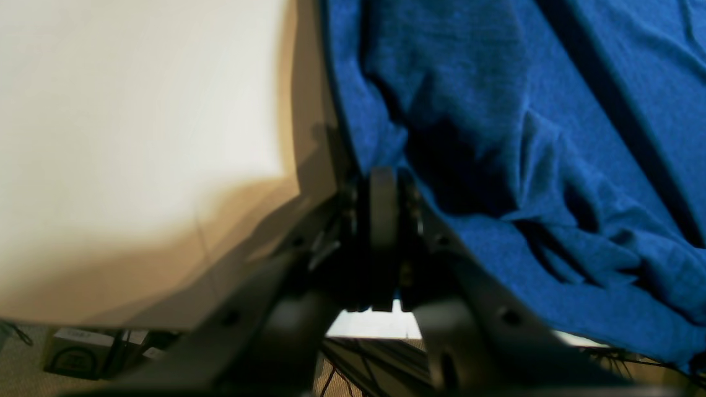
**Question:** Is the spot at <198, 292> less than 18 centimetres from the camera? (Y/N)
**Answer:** Y

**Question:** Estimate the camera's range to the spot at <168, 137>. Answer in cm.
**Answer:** Approx. 11.8 centimetres

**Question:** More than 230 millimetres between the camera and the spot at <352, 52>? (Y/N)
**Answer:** N

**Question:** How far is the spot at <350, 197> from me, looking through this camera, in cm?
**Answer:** Approx. 10.2 centimetres

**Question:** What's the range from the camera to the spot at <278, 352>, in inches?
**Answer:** Approx. 2.7 inches

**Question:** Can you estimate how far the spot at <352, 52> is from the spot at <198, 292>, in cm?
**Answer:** Approx. 10.3 centimetres

